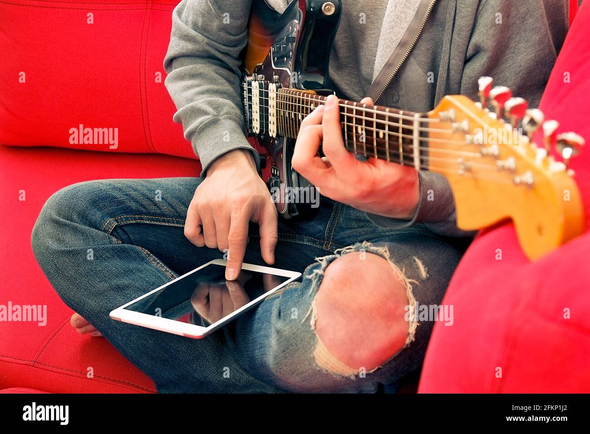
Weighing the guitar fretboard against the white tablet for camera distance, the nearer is the guitar fretboard.
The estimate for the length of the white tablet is 0.221 m.
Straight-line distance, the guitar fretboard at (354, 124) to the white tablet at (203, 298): 0.284 m.
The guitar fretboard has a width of 0.047 m.
